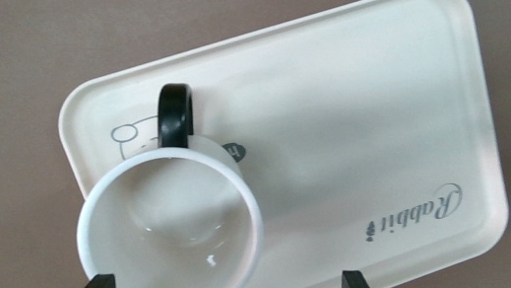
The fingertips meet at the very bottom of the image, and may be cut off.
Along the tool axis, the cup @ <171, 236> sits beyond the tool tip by 12.0 centimeters.
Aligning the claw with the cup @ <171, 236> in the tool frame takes 5.2 centimeters to the left and 2.3 centimeters down.
